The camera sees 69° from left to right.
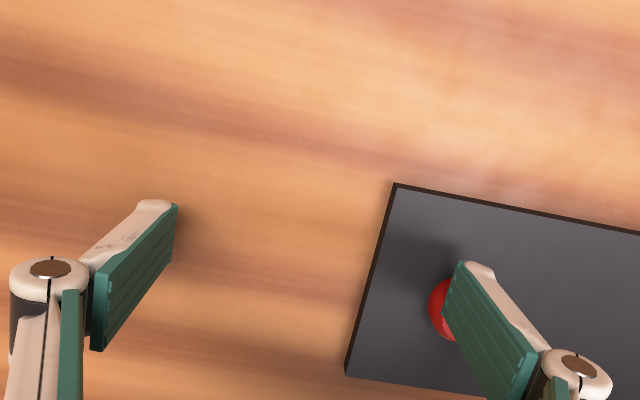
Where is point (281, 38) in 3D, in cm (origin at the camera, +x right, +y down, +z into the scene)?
(-1.4, -5.9, 17.2)

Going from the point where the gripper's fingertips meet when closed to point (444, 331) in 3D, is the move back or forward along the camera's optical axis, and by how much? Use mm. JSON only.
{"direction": "forward", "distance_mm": 21}

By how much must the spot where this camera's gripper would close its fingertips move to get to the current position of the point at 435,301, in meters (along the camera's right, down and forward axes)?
(0.049, 0.015, 0.022)

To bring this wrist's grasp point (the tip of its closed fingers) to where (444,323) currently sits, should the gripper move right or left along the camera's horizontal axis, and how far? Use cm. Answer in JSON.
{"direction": "right", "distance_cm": 5.2}

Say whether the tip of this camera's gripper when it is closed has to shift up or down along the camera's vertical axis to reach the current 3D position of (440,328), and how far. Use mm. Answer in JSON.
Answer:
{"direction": "down", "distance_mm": 26}

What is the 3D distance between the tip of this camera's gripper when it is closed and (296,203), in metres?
0.034

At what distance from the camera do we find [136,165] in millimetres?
185

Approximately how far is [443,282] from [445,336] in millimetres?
22

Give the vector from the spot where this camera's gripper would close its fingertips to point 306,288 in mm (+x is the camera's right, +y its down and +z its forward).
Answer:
(-4, 12, 34)

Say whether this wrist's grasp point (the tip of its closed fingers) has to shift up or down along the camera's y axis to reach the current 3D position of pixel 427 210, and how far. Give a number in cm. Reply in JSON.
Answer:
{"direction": "up", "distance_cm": 2.3}

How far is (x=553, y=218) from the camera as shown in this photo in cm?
19.1

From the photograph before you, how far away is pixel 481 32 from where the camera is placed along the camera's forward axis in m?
0.174

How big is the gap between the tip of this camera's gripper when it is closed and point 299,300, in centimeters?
4.0

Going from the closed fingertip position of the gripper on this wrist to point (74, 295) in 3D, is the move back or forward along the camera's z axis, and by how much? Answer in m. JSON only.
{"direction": "back", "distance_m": 0.063}

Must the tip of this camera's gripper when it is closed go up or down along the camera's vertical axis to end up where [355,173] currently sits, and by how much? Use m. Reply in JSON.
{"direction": "up", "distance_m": 0.037}

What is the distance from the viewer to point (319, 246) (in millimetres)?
199

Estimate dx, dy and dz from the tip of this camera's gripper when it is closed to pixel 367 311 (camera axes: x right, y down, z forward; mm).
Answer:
(22, 21, 30)

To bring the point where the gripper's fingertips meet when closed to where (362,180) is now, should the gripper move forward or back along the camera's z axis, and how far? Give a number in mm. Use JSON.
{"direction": "forward", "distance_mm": 20}
